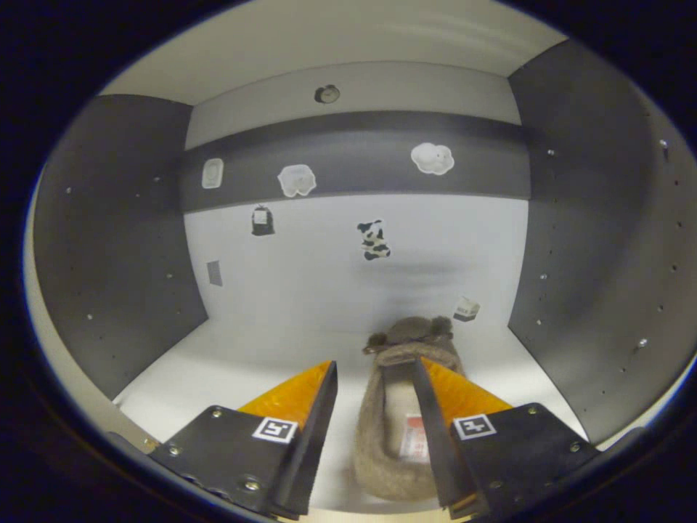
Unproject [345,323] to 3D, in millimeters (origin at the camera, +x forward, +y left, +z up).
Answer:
(309, 5, -96)

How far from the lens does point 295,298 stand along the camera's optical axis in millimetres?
308

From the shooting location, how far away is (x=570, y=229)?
15.0 cm

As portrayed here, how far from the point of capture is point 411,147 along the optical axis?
8.96 inches

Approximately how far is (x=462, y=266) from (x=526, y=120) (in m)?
0.243

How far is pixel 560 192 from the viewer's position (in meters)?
0.157

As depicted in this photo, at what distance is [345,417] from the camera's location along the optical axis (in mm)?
172

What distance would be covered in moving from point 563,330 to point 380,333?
0.236 metres

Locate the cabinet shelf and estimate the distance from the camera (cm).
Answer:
(227, 363), 24.6 cm

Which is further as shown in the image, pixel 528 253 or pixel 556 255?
pixel 528 253

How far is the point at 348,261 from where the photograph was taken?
28.1cm

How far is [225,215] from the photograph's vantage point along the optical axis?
284mm

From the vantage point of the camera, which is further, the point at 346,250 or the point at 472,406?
the point at 346,250

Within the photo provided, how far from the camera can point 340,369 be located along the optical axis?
24.5 centimetres

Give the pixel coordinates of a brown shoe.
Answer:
[401,407]

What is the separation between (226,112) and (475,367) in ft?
1.649

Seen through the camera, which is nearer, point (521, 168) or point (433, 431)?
point (433, 431)

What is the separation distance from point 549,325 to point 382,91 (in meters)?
0.369

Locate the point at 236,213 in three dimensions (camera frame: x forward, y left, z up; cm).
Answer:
(28.2, 15.1, 7.2)
